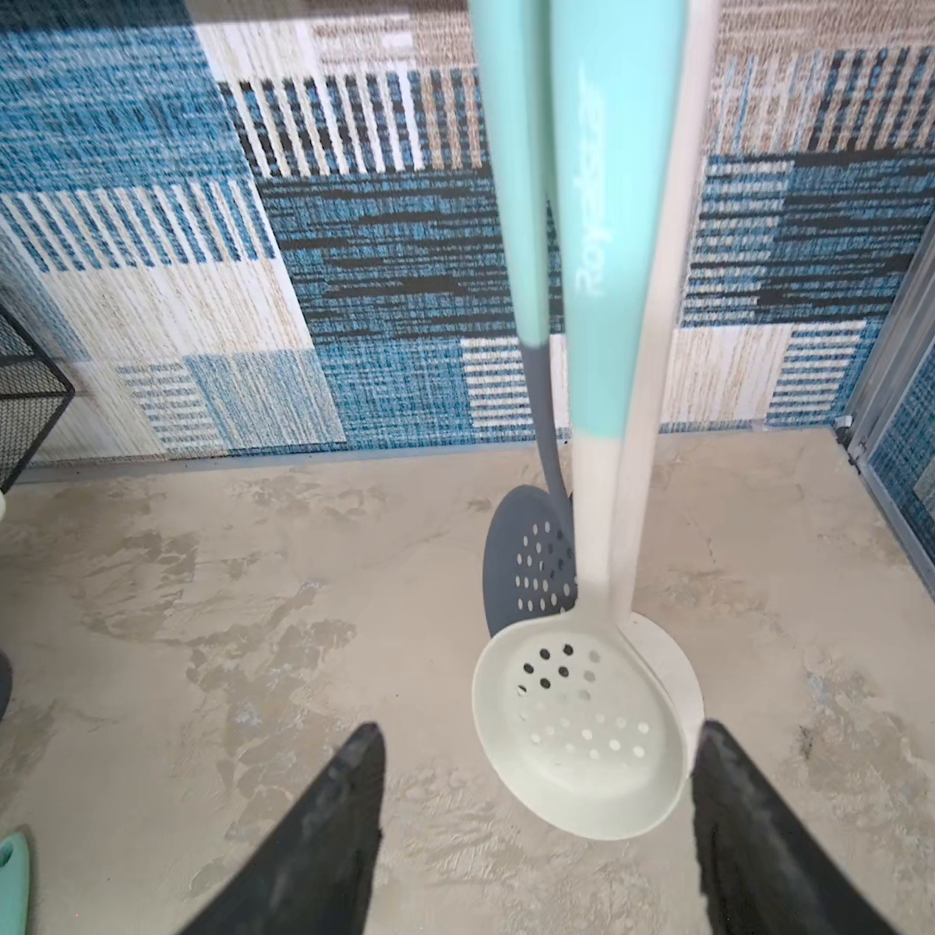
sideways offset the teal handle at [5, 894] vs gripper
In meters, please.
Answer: 0.32 m left.
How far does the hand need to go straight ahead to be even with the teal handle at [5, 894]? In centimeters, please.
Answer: 11 cm.
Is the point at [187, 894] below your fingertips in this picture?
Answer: Yes.
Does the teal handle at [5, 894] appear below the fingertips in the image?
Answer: Yes.
